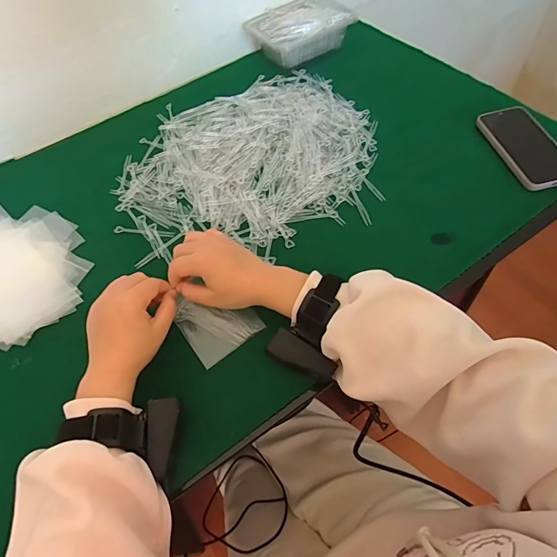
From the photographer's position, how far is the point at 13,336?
473 millimetres

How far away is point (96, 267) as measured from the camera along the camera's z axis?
53.1cm

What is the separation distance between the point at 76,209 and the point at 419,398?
0.527 meters

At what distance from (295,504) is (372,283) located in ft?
1.293

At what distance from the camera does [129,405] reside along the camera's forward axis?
15.05 inches

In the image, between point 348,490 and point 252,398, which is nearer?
point 252,398

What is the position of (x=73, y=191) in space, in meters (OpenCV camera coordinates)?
(-0.309, -0.131, 0.608)

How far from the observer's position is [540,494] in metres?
0.282

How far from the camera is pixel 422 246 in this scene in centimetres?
49.9

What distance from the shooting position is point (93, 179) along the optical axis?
62.1 cm

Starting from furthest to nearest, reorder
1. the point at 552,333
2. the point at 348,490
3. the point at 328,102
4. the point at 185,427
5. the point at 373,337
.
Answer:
the point at 552,333, the point at 328,102, the point at 348,490, the point at 185,427, the point at 373,337

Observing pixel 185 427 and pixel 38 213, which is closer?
pixel 185 427

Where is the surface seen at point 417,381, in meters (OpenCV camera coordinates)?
(0.125, 0.093, 0.353)

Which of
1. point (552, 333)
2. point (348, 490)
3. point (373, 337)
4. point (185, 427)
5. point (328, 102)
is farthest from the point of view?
point (552, 333)

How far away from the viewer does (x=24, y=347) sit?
473 mm

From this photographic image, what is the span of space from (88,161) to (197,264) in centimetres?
35.9

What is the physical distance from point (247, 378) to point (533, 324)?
1.097 meters

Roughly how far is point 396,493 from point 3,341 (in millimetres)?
519

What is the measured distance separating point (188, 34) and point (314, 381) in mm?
652

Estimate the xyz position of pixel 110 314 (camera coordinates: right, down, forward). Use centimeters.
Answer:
(-16.7, 3.6, 40.0)

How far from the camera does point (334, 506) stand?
552 mm

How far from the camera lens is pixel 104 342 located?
39.7 cm
